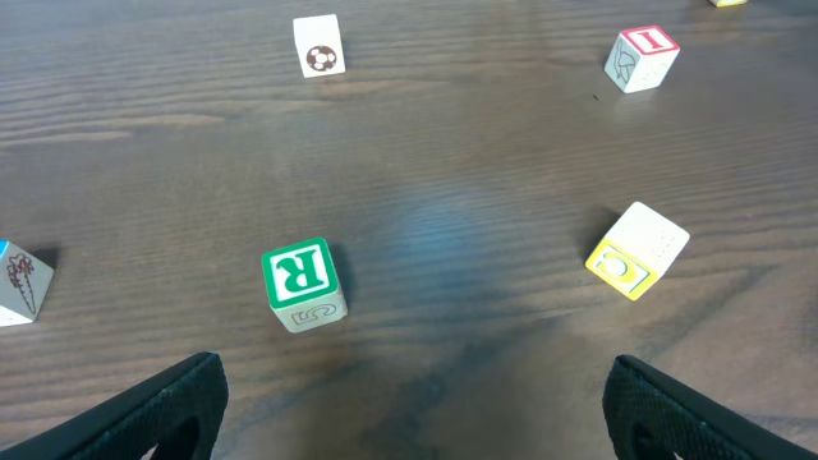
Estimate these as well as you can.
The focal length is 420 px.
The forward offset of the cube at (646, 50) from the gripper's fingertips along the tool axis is 0.22 m.
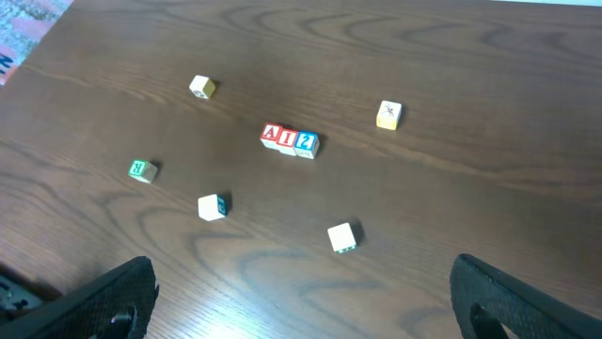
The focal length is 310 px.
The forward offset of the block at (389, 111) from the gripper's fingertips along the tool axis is 0.38 m.
